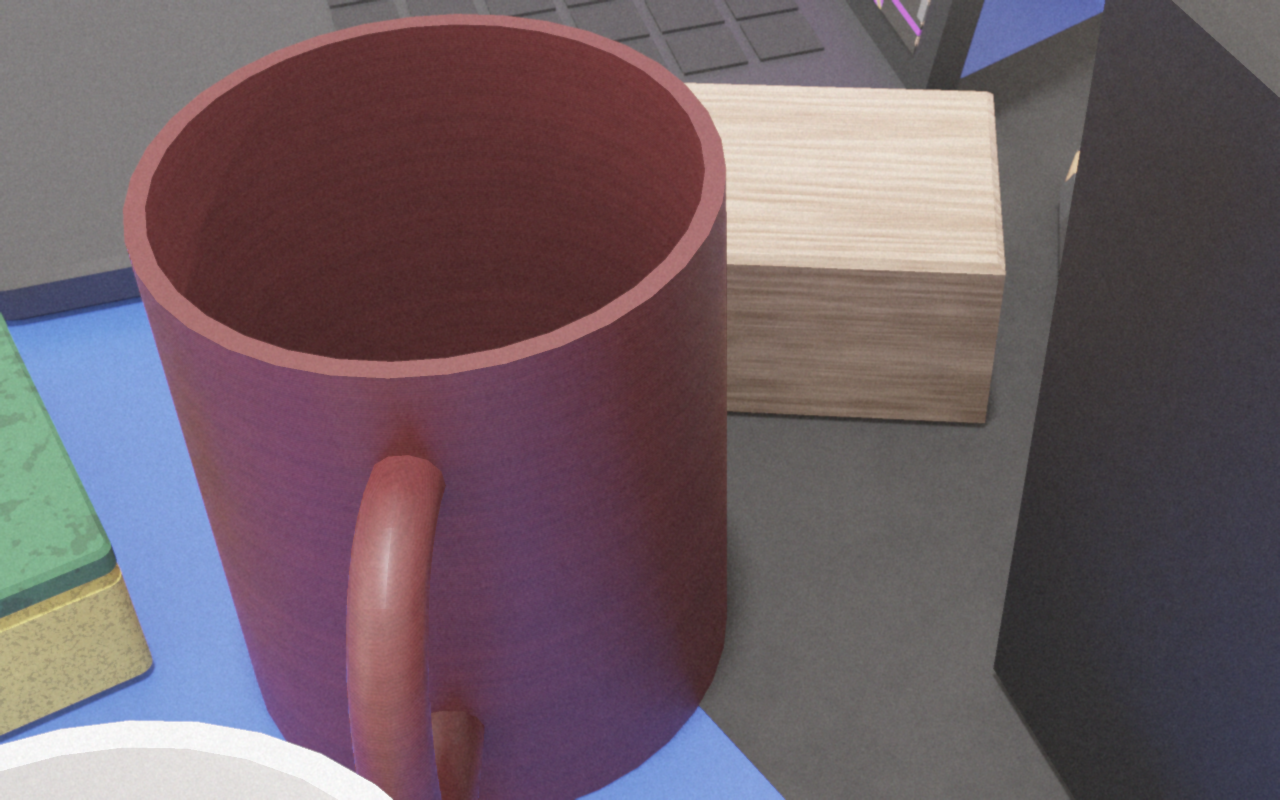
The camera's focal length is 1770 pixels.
> Seen from the camera, which is farther off, the mug seen at (511, 448) or point (691, 708)?
a. point (691, 708)
b. the mug seen at (511, 448)
a.
> how far away is the mug seen at (511, 448) from point (316, 738)
a. 81 mm
b. 172 mm
a.
> What's the range from the camera to point (11, 674)?
a. 180 mm
b. 291 mm
b.
